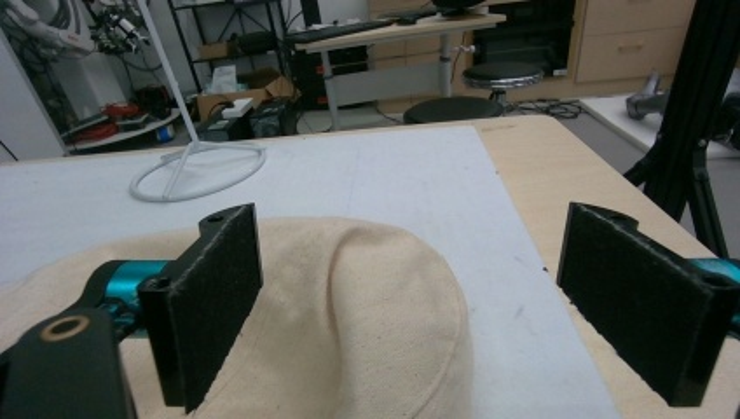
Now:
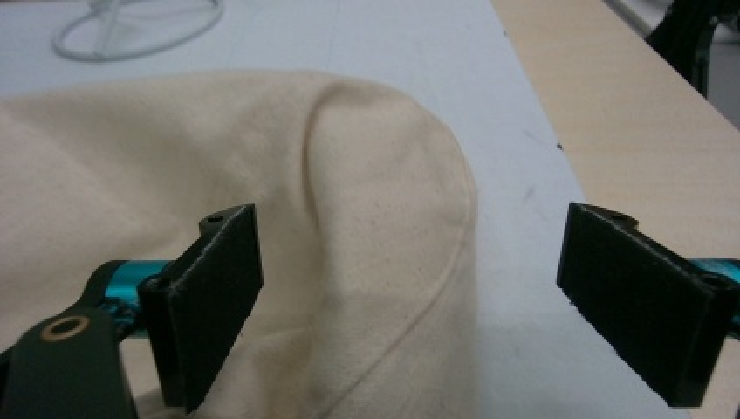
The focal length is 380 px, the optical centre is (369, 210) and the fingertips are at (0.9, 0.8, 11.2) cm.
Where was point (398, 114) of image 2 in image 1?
[403, 249]
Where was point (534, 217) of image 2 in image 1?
[524, 332]
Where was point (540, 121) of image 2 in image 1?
[527, 247]
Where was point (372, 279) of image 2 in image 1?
[377, 382]
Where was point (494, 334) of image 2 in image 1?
out of view
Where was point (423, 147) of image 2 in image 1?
[421, 276]
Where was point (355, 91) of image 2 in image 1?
[368, 233]
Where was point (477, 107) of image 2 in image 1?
[473, 236]
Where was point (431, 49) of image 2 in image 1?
[435, 187]
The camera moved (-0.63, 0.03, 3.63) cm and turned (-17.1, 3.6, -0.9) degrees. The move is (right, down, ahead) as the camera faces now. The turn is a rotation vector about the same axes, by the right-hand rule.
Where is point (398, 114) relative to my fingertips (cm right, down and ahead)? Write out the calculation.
In image 1: (403, 249)
Lens distortion: small
Without the rotation = (403, 249) rotated by (17.1, -3.6, 0.9) degrees = (379, 135)
Shift in y = 135 - 114 = 21 px
Pixels from centre = 135 - 210 = -75 px
Depth = (focal length × move down - pixels from centre × move ahead) / shift = (380 × 0.03 - (-75) × 3.63) / 21 = (11.4 - (-272.25)) / 21 = 283.65 / 21 = 13.5 cm
Right of the camera = (x - centre x) × depth / focal length = (398 - 369) × 13.5 / 380 = 1.0 cm
Down from the camera = (y - centre y) × depth / focal length = (114 - 210) × 13.5 / 380 = -3.4 cm
Offset = (right, down, depth) - fingertips = (1.0, -3.4, 13.5) - (0.9, 0.8, 11.2) = (0.1, -4.2, 2.3) cm
Between the fingers? no
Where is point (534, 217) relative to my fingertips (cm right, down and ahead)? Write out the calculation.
In image 1: (524, 332)
Lens distortion: small
Without the rotation = (524, 332) rotated by (17.1, -3.6, 0.9) degrees = (489, 215)
Shift in x = 489 - 534 = -45 px
Pixels from centre = 489 - 369 = 120 px
Depth = (focal length × move right - pixels from centre × move ahead) / shift = (380 × (-0.63) - 120 × 3.63) / (-45) = (-239.4 - 435.6) / (-45) = -675 / (-45) = 15.0 cm
Right of the camera = (x - centre x) × depth / focal length = (534 - 369) × 15.0 / 380 = 6.5 cm
Down from the camera = (y - centre y) × depth / focal length = (217 - 210) × 15.0 / 380 = 0.3 cm
Offset = (right, down, depth) - fingertips = (6.5, 0.3, 15.0) - (0.9, 0.8, 11.2) = (5.6, -0.5, 3.8) cm
Between the fingers? no
